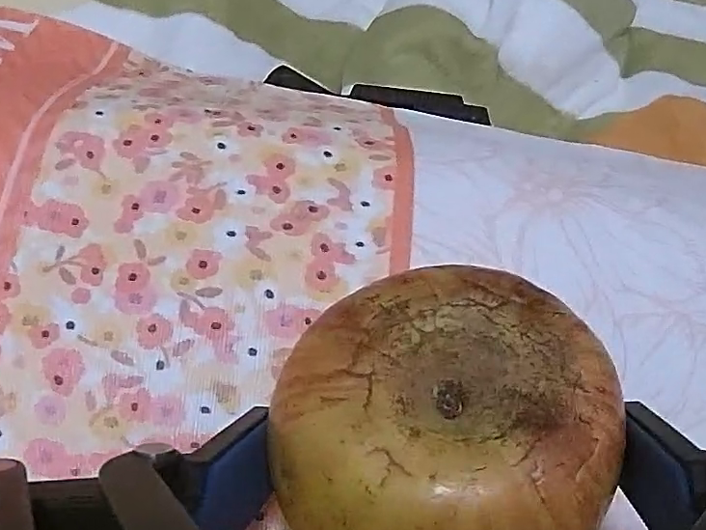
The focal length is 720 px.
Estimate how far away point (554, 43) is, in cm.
48.8
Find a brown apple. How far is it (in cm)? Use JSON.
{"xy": [447, 438], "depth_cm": 11.5}
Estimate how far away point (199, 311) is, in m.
0.178
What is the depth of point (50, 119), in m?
0.188
